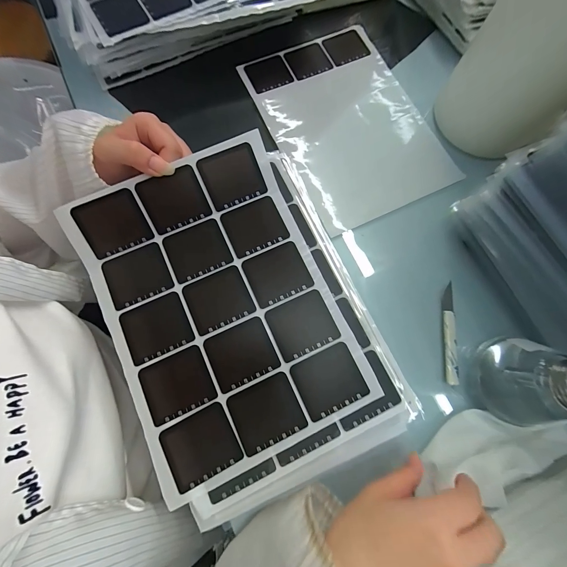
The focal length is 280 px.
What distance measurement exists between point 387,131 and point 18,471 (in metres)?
0.527

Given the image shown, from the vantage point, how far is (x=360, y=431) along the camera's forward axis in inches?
9.20

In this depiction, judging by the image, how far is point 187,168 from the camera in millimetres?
257

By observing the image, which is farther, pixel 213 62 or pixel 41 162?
pixel 213 62

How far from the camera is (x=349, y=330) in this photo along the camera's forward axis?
252 millimetres

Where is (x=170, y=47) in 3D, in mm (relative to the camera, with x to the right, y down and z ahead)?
(-139, -291, 345)

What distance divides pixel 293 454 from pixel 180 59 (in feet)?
1.587

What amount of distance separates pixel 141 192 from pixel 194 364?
161 millimetres

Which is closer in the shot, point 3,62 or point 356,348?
point 356,348

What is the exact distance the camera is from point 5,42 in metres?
0.880

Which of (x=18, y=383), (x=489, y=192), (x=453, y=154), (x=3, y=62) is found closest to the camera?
(x=18, y=383)

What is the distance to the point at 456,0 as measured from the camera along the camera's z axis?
348mm

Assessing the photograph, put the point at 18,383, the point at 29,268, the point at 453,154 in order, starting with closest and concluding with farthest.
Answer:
1. the point at 18,383
2. the point at 29,268
3. the point at 453,154

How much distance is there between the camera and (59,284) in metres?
0.271

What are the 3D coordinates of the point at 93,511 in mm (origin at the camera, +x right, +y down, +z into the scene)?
(-138, 165, 202)

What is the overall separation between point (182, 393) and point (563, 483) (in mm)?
325

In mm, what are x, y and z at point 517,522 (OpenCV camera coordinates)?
(184, 188, 219)

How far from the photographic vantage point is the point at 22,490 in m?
0.181

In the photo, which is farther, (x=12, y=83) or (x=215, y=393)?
(x=12, y=83)

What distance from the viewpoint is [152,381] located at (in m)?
0.238

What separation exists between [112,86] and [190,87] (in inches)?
3.93

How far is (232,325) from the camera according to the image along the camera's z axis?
0.251 meters

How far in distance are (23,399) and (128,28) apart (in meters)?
0.368
